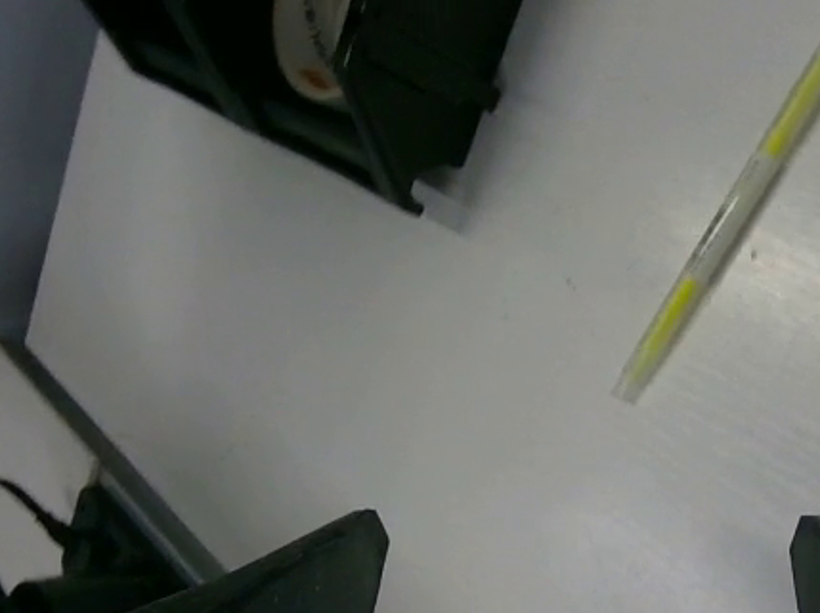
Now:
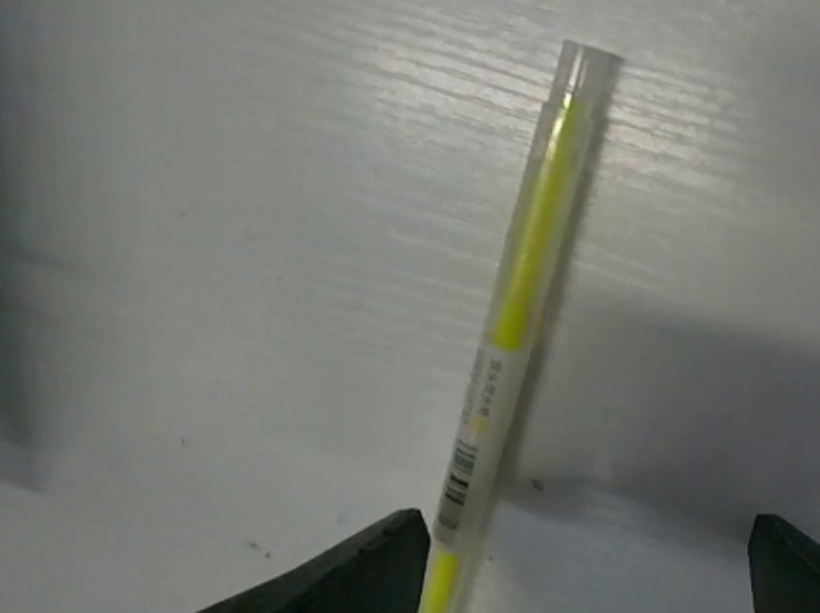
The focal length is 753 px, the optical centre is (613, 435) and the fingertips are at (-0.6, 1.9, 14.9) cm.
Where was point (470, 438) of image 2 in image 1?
[731, 200]
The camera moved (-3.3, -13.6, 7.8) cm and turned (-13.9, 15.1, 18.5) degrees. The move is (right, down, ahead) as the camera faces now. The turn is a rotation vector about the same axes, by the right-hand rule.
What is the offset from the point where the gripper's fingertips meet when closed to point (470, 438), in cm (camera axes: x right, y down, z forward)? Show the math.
Match in image 1: (731, 200)
Lens distortion: small
Corrected for the turn = (731, 200) rotated by (13.9, -15.1, -18.5) degrees = (413, -18)
Shift in y = -18 - 438 = -456 px
Pixels from centre = -18 - 435 = -453 px
Depth = (focal length * move down - pixels from centre * move ahead) / shift = (753 * (-13.6) - (-453) * 7.8) / (-456) = (-10240.8 - (-3533.4)) / (-456) = -6707.4 / (-456) = 14.7 cm
Right of the camera = (x - centre x) * depth / focal length = (470 - 613) * 14.7 / 753 = -2.8 cm
Down from the camera = (y - centre y) * depth / focal length = (438 - 435) * 14.7 / 753 = 0.1 cm
Offset = (right, down, depth) - fingertips = (-2.8, 0.1, 14.7) - (-0.6, 1.9, 14.9) = (-2.2, -1.8, -0.2) cm
Between the fingers? maybe
